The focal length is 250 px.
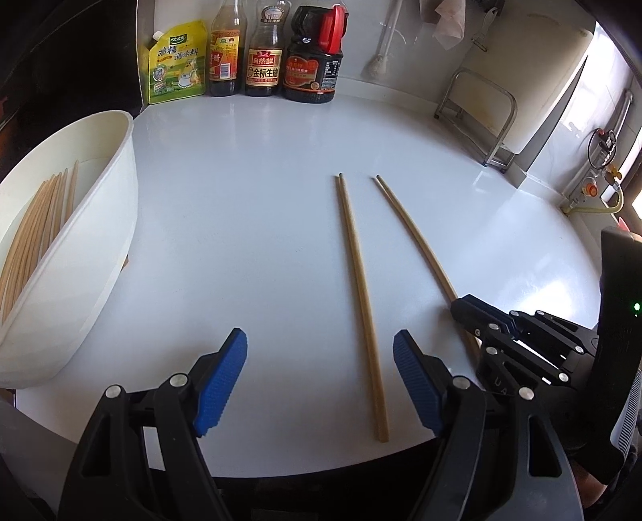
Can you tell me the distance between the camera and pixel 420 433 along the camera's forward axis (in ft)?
0.406

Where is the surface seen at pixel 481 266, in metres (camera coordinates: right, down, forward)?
(0.167, -0.002, 0.216)

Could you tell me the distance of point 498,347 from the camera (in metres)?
0.110

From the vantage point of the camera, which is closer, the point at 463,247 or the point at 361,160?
the point at 463,247

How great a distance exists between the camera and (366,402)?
0.435 ft

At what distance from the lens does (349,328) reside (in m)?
0.158

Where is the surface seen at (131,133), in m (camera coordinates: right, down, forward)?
(-0.133, -0.096, 0.114)

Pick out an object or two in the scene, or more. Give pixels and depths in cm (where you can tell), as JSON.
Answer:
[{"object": "chopstick", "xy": [417, 241], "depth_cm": 21.4}, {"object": "white counter", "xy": [249, 225], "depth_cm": 19.1}, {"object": "white tub", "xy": [104, 249]}, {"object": "metal rack", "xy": [478, 116], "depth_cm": 36.4}, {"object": "green pouch", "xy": [175, 64]}]

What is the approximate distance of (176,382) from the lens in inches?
2.71

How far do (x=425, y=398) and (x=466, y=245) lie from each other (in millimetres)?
206

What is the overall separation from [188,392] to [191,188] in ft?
0.651

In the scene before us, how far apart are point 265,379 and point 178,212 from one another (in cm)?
15.7

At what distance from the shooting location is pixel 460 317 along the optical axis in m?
0.163

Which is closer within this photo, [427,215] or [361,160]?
[427,215]

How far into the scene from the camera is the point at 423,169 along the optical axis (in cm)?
29.8

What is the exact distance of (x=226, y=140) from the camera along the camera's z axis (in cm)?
26.0

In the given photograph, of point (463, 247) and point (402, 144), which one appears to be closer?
point (463, 247)

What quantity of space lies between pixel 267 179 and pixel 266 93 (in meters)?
0.274
